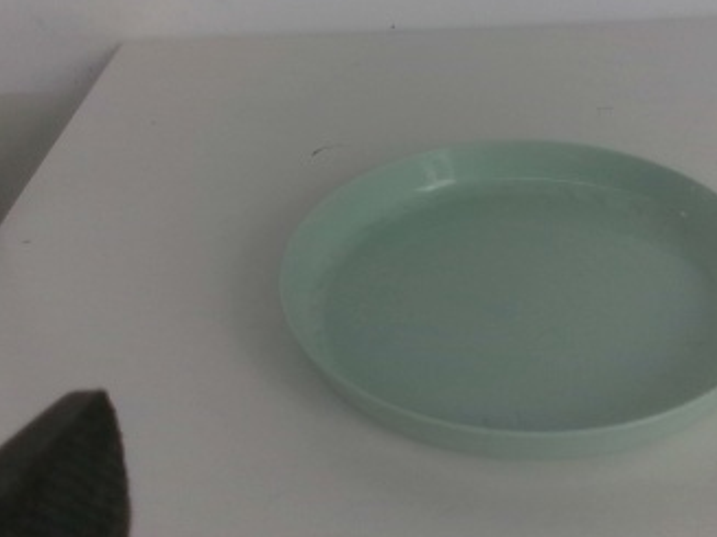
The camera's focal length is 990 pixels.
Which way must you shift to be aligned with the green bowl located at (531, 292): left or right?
right
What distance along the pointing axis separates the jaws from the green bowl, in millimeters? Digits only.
259
